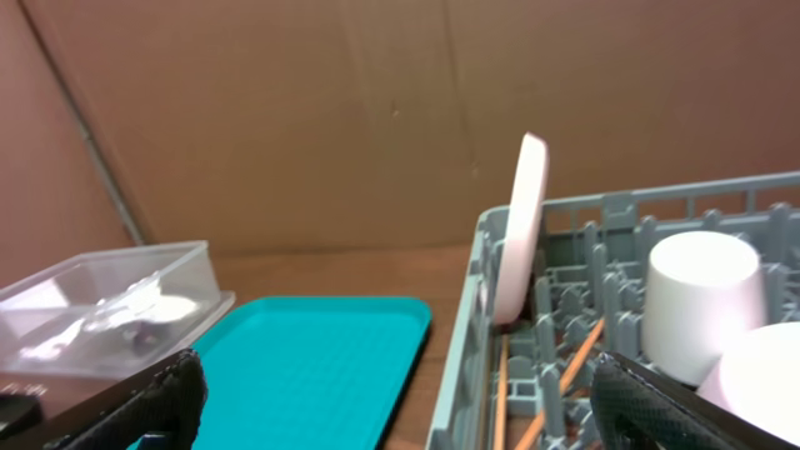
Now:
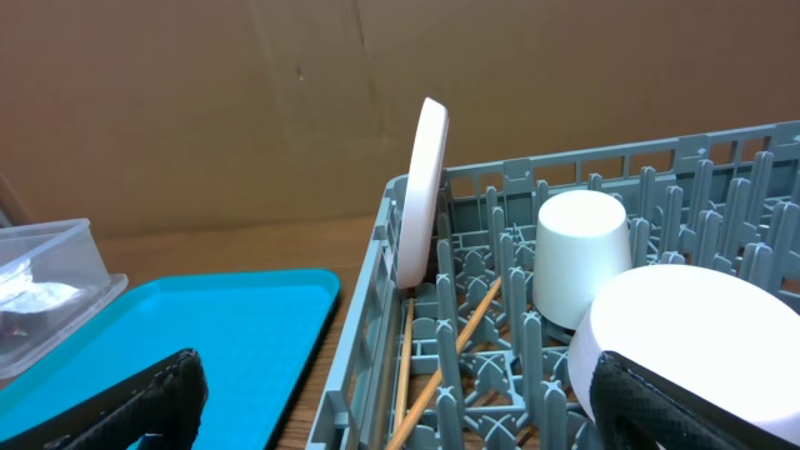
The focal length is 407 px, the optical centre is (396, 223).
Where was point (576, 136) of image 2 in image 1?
[686, 168]
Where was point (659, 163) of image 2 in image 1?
[793, 198]
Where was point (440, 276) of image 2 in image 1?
[542, 317]
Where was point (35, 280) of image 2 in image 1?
[162, 294]
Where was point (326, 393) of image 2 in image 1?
[434, 430]
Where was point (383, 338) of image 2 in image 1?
[481, 375]
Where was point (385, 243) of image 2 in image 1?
[480, 277]
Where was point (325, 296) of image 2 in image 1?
[416, 326]
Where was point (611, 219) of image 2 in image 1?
[741, 266]
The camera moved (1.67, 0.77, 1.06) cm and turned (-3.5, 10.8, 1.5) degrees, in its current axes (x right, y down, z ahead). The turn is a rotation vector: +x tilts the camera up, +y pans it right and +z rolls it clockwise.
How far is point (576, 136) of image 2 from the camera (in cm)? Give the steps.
In image 1: (686, 168)
Lens distortion: small
Without the rotation = (686, 168) rotated by (3.5, -10.8, -1.5) degrees = (583, 144)
Disparity in y = 144 − 136 = 8 px, too small to triangulate
Estimated depth ≈ 54.6 cm
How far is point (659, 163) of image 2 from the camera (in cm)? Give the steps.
In image 1: (793, 198)
Lens distortion: small
Without the rotation = (793, 198) rotated by (3.5, -10.8, -1.5) degrees = (666, 170)
Disparity in x = 666 − 659 = 7 px, too small to triangulate
Estimated depth ≈ 51.2 cm
